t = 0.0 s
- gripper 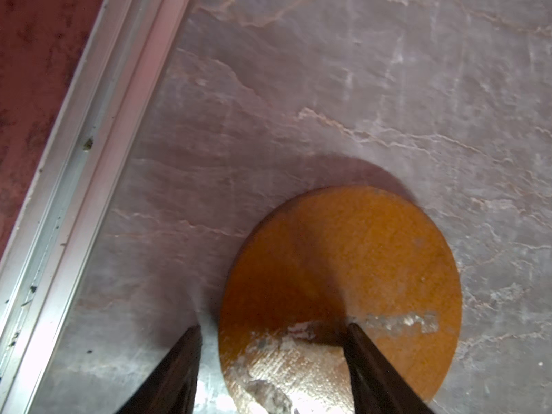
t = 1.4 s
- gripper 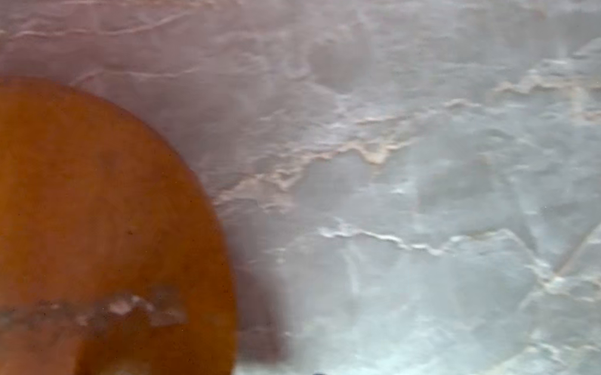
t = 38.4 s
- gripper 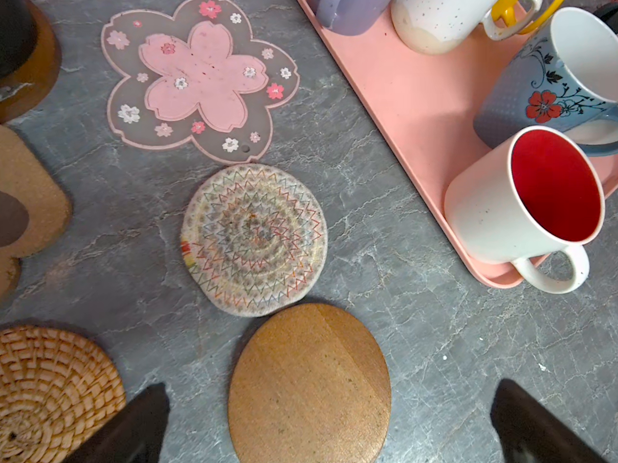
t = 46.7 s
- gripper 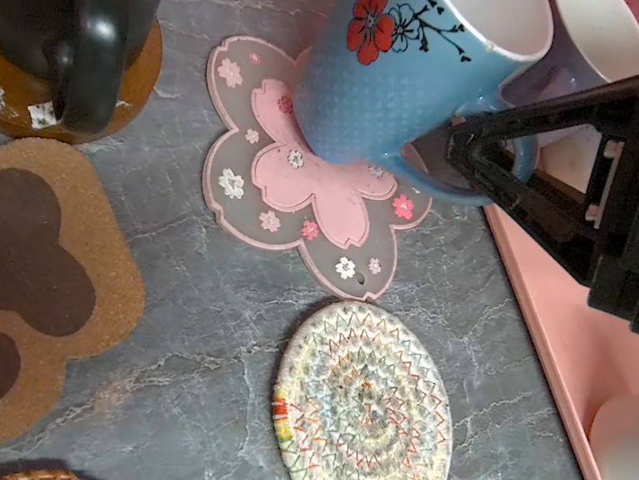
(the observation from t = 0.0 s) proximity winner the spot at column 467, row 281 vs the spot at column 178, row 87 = the spot at column 178, row 87
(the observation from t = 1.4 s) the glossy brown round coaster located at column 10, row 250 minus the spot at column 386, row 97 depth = -24 mm
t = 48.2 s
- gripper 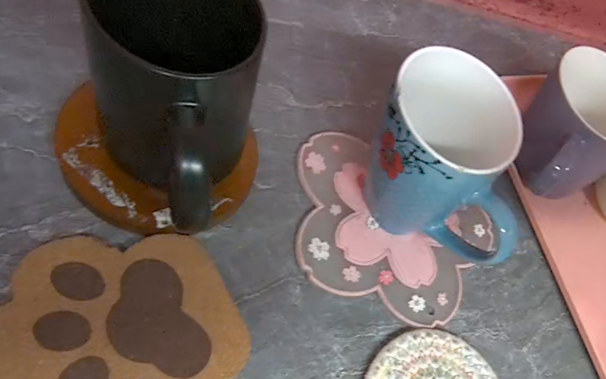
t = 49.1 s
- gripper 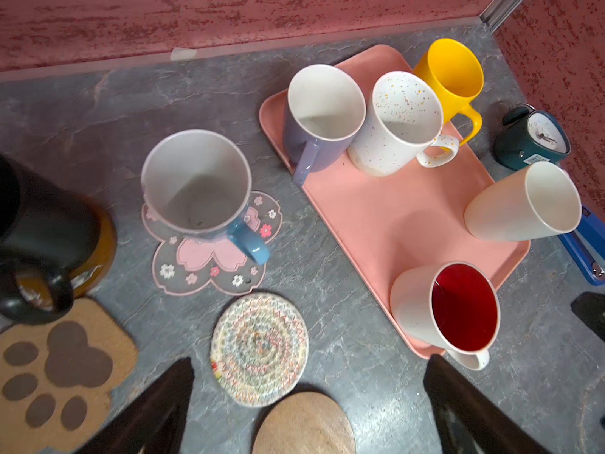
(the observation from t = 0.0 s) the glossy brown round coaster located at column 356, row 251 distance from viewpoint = 99 mm
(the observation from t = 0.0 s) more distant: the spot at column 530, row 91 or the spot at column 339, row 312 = the spot at column 530, row 91
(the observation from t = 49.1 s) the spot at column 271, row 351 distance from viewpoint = 280 mm
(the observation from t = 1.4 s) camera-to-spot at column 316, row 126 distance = 107 mm
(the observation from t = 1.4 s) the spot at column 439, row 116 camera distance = 113 mm
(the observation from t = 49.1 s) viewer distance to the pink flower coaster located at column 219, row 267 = 294 mm
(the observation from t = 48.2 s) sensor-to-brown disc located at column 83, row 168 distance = 344 mm
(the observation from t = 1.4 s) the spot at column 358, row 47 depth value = 107 mm
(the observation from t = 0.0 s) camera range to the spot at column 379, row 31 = 108 mm
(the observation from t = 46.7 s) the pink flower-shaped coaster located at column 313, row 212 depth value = 286 mm
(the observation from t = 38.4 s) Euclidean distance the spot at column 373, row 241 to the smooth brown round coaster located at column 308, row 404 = 122 mm
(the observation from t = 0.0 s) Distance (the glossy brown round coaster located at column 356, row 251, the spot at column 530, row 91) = 128 mm
